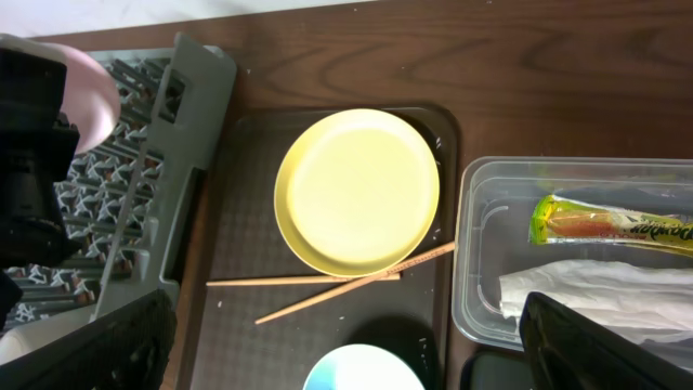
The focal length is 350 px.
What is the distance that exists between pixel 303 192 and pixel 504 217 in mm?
217

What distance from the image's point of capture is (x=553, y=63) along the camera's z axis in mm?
355

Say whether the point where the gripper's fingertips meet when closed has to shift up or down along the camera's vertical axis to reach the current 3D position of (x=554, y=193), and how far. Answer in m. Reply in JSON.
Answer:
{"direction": "up", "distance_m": 0.035}

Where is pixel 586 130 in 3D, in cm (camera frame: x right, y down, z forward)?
(23.1, -6.0, 33.1)

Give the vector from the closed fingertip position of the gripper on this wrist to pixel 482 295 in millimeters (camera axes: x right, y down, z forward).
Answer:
(129, 59, 229)

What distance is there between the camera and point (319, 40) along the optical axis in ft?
1.51

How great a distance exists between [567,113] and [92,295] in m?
0.62

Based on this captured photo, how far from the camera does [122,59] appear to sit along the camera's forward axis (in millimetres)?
550

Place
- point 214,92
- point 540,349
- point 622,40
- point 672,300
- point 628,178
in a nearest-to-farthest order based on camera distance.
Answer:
point 540,349
point 672,300
point 628,178
point 622,40
point 214,92

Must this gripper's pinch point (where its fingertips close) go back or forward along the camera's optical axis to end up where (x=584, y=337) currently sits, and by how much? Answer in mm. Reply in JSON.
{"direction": "back", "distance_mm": 24}

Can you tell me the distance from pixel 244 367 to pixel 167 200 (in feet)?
0.70

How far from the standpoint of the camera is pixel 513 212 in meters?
0.33

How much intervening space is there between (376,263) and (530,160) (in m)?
0.18

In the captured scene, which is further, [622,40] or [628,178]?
[622,40]

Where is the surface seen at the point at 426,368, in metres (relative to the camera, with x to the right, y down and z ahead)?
(0.078, 0.165, 0.330)

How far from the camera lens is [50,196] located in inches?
10.73

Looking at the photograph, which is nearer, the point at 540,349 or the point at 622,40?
the point at 540,349

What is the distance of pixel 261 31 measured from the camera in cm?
50.0

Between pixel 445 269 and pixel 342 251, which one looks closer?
pixel 445 269

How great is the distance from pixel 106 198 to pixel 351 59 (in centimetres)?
39.2

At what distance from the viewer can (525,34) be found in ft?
1.22

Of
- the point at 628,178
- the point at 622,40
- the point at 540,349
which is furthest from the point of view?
the point at 622,40

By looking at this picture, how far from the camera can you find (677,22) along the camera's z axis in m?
0.33

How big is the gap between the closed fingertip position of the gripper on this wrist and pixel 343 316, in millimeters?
289

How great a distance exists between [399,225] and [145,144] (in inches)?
11.36

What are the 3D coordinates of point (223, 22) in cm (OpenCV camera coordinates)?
(-18.2, -26.0, 53.1)

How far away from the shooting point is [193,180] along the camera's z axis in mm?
456
